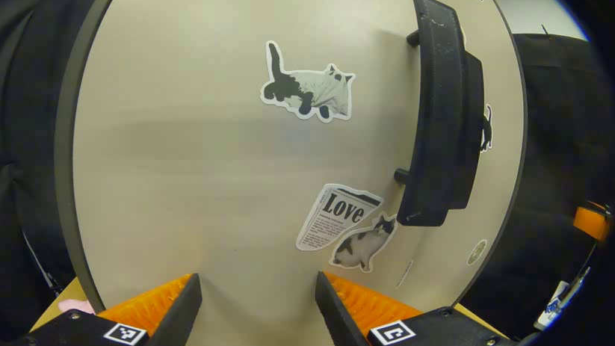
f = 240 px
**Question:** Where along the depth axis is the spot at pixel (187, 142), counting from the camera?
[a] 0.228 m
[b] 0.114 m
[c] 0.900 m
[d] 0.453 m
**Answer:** b

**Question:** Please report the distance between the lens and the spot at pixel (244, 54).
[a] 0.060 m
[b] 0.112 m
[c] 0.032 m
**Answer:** b

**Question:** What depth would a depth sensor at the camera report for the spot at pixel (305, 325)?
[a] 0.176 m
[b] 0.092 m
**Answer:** a

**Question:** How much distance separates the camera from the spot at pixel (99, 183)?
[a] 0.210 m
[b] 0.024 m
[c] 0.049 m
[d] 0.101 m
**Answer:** d

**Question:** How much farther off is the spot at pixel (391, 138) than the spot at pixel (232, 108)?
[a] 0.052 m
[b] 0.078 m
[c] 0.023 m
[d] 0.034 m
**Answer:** d

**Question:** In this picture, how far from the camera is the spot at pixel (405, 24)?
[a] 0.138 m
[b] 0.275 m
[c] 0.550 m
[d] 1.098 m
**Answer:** a

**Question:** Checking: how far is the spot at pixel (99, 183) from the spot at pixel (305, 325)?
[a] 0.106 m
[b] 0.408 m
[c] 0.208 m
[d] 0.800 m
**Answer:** c

